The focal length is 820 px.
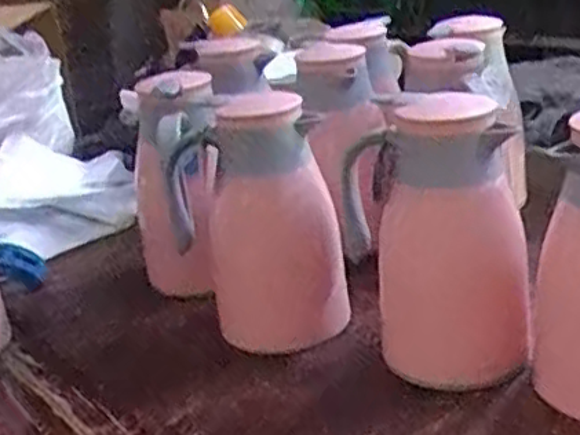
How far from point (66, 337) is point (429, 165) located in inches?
22.09

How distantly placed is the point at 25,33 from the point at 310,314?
0.846m

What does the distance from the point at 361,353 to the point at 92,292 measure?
42.9 cm

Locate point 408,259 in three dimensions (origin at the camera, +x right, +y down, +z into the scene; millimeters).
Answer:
(108, 38, 743)

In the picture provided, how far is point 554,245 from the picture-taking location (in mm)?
679

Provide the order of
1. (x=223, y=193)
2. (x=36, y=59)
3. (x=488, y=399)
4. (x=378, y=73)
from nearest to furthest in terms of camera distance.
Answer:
(x=488, y=399) < (x=223, y=193) < (x=378, y=73) < (x=36, y=59)

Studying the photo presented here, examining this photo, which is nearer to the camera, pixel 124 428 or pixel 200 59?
pixel 124 428

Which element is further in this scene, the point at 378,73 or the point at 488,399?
the point at 378,73

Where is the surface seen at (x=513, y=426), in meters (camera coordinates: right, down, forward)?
(0.187, 0.175, 0.683)

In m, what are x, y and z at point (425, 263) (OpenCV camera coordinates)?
(0.123, 0.042, 0.740)

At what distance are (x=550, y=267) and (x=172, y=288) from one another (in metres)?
0.436

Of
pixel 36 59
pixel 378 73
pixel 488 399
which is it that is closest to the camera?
pixel 488 399

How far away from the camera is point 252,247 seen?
84.1cm

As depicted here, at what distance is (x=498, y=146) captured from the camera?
69.7 centimetres

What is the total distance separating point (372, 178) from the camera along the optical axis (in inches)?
29.83

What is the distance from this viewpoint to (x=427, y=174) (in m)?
0.711

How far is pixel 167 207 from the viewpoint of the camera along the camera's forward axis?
88.6cm

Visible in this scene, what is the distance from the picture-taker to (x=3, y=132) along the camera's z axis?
4.728 feet

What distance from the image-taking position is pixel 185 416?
30.31 inches

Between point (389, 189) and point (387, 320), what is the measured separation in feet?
0.417

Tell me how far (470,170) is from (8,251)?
2.304 ft

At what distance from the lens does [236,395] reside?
31.37 inches
